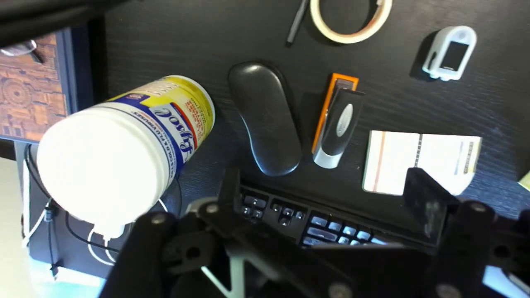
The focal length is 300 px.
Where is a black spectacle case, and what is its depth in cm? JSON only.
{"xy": [265, 118], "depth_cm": 40.1}
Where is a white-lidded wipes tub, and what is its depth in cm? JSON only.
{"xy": [136, 136], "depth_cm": 25.1}
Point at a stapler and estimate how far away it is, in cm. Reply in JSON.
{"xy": [339, 120], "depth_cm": 35.7}
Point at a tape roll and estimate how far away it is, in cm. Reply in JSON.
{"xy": [350, 38], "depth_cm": 37.4}
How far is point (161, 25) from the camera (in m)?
0.409
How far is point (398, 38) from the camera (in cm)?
39.1
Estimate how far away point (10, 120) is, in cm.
41.9
